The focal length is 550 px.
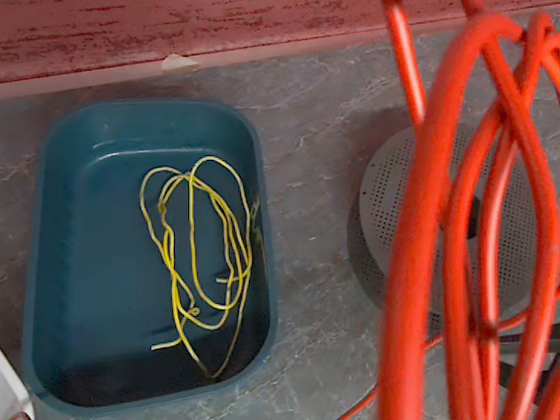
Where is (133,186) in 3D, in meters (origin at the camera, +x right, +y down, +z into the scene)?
(-0.123, -0.023, 0.588)

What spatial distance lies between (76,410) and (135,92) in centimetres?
29.7

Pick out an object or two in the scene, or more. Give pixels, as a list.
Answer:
- cables (402, 329)

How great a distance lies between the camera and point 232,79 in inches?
25.63

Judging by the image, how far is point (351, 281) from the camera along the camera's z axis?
1.856 feet

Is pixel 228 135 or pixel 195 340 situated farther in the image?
pixel 228 135

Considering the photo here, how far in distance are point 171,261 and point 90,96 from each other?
18.7cm

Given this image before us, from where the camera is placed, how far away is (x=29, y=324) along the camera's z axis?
1.548 feet

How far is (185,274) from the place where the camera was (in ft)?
1.821

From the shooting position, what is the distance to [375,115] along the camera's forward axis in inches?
25.52

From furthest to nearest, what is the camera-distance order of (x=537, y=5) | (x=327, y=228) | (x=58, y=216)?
(x=537, y=5) > (x=327, y=228) > (x=58, y=216)

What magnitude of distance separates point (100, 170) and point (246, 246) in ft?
0.479

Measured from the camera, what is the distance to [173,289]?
0.532 meters

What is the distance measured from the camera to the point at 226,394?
521 millimetres

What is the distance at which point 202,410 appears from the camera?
1.692 ft

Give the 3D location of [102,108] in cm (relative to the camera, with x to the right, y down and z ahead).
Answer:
(-14.1, -8.4, 55.6)

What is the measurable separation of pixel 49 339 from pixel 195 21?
0.313 meters
